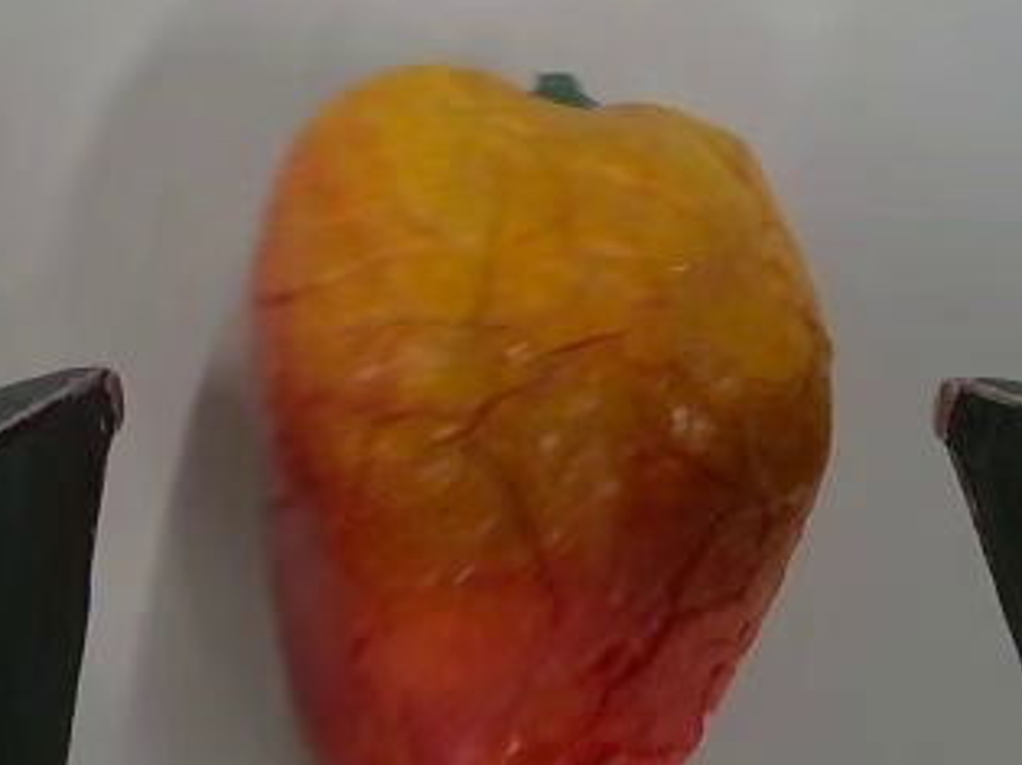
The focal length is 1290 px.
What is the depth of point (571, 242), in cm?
10.1
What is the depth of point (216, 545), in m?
0.125
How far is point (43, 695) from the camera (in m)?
0.081
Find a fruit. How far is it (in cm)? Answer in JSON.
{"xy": [535, 457], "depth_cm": 9.5}
